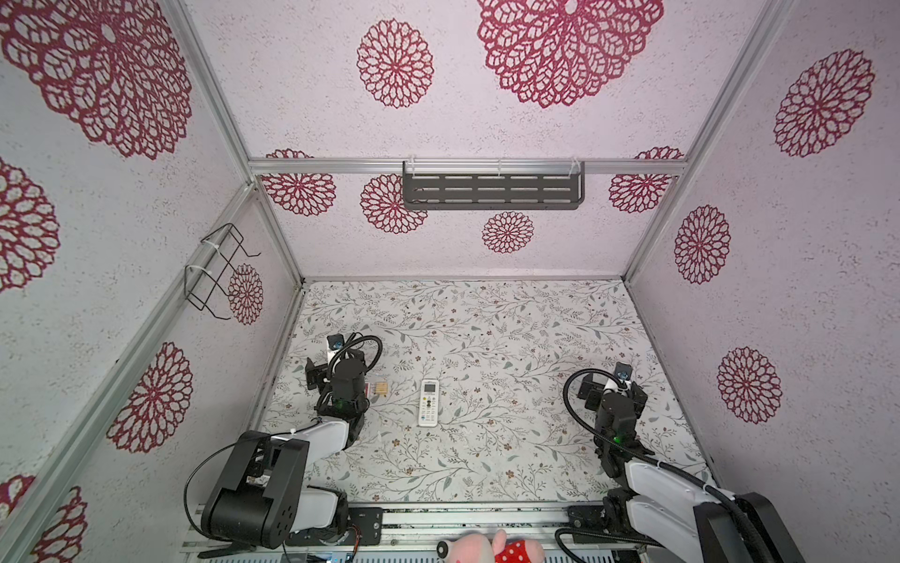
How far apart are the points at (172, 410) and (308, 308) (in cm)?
50.1
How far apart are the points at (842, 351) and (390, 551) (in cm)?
91.7
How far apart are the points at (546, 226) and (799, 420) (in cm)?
75.6
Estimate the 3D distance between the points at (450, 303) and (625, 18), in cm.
81.5
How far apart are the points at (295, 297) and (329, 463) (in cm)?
64.1
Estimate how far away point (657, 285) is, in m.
1.14
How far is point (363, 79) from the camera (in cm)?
80.3
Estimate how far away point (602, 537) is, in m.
0.73
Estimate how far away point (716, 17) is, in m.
0.72
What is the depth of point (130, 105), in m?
0.61
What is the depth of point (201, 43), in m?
0.75
